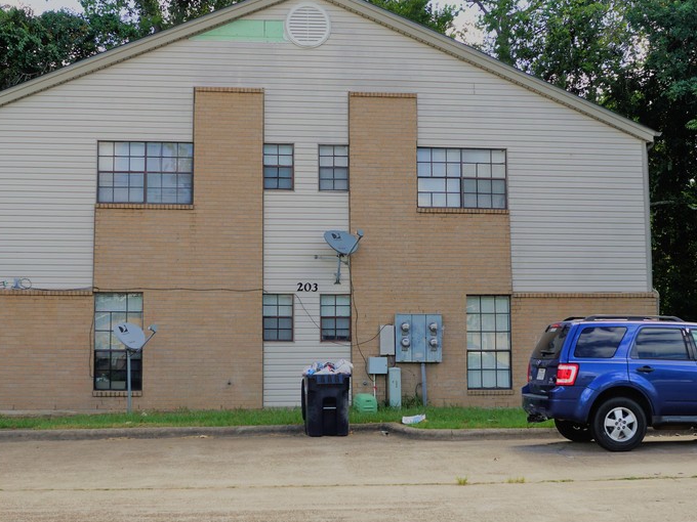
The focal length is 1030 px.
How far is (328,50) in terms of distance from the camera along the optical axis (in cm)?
2254

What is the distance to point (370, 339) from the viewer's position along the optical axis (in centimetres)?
2197

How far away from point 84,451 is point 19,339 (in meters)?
6.71

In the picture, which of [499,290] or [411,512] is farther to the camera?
[499,290]

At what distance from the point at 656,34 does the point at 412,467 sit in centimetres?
2452

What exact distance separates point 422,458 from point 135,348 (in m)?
8.27

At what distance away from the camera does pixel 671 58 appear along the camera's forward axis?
1278 inches

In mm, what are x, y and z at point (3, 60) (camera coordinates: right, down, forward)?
(-11078, -6435, 32733)

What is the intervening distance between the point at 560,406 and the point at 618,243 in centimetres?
996

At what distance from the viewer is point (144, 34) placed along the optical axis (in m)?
36.9

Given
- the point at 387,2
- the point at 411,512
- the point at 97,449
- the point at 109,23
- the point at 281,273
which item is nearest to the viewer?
the point at 411,512

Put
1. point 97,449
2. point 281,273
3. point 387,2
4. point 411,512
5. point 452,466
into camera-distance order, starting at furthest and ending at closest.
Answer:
point 387,2 > point 281,273 > point 97,449 > point 452,466 > point 411,512

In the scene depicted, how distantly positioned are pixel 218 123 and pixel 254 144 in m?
0.89

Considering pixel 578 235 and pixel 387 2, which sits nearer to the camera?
pixel 578 235

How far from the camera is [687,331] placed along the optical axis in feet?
47.7

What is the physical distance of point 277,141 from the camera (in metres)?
22.2

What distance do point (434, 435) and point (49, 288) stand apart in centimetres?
940

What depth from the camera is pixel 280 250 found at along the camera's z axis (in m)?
21.9

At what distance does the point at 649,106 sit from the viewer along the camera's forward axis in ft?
116

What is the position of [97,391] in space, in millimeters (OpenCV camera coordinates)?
(-5151, 2686, 21042)

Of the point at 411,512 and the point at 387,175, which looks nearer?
the point at 411,512

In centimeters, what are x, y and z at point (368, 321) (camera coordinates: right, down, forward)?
(43, 130, 2198)

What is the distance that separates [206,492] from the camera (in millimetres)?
10979
